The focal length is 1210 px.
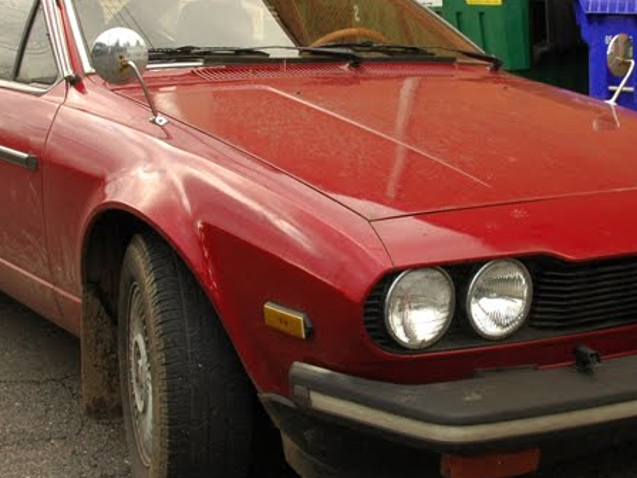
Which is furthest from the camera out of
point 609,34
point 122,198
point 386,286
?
point 609,34

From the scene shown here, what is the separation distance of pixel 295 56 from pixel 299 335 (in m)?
1.53

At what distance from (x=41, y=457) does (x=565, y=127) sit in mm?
1780

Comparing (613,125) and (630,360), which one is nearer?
(630,360)

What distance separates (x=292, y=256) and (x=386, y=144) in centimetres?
58

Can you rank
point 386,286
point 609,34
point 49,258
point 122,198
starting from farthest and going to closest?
point 609,34, point 49,258, point 122,198, point 386,286

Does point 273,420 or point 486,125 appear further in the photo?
point 486,125

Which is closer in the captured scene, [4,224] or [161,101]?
[161,101]

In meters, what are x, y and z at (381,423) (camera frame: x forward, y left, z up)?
(2.38, -0.12, -0.36)

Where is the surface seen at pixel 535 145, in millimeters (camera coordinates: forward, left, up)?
(3088, -559, 240)

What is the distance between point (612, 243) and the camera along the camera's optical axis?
256 centimetres

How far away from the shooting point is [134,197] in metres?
3.01

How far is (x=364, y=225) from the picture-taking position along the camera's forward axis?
2458 millimetres

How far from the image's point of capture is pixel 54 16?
377 cm

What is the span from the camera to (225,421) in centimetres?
285

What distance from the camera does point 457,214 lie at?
254cm

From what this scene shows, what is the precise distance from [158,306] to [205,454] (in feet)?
1.20

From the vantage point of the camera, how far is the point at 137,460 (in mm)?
3174

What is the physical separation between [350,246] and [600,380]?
585 mm

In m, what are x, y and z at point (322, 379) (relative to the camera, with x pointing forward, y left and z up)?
(2.46, -0.01, -0.28)

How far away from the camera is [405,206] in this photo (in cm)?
254

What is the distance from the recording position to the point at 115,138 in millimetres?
3218

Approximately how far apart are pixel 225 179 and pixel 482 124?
852mm
